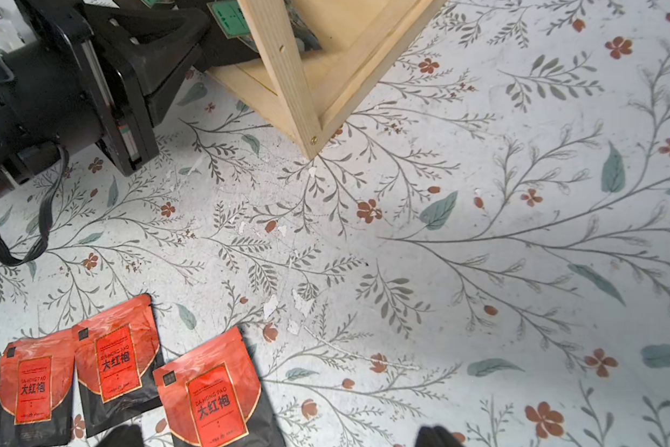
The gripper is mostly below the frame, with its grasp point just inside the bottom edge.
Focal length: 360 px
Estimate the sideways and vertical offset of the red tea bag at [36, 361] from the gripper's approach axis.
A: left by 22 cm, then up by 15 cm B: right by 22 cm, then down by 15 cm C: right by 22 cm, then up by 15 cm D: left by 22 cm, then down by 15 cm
D
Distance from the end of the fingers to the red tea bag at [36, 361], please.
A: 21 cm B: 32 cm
B
